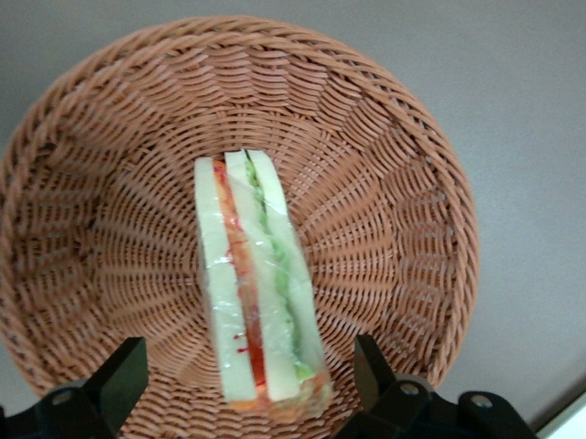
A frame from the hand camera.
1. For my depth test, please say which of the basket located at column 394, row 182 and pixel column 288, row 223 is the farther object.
basket located at column 394, row 182
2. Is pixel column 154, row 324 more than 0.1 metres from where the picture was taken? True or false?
True.
